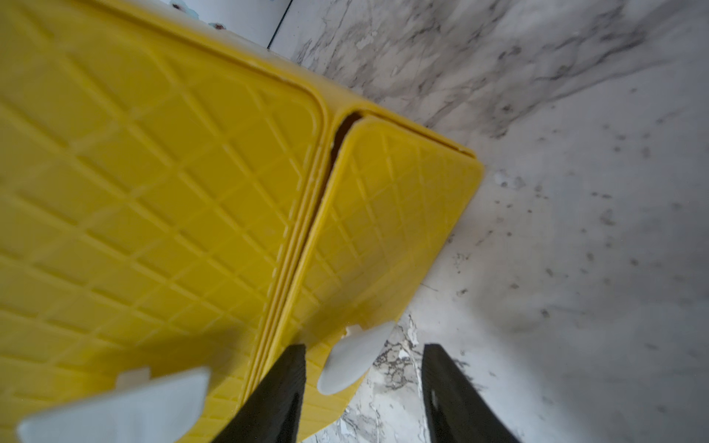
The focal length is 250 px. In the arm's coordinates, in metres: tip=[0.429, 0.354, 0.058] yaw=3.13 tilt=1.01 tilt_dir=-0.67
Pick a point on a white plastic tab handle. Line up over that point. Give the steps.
White plastic tab handle: pixel (355, 351)
Where the gripper would land: (432, 333)
Offset right in the picture ~ -0.015 m
Offset up in the picture ~ -0.003 m
Picture right, in the arm's axes = (cos(yaw), sin(yaw)) = (cos(3.13), sin(3.13)) = (-1.000, 0.012)
Picture up, in the arm's axes = (-sin(yaw), cos(yaw)) = (-0.012, -1.000)
Move = offset right * picture right + offset up * picture up = -0.015 * (-1.000, 0.012) + (-0.003) * (-0.012, -1.000) = (0.015, 0.003) m
Target = tip + move = (0.429, 0.354) + (0.015, 0.003) = (0.444, 0.357) m
Length of the move = sqrt(0.015**2 + 0.003**2) = 0.015 m
Already lined up (within 0.02 m)? 0.015 < 0.02, so yes
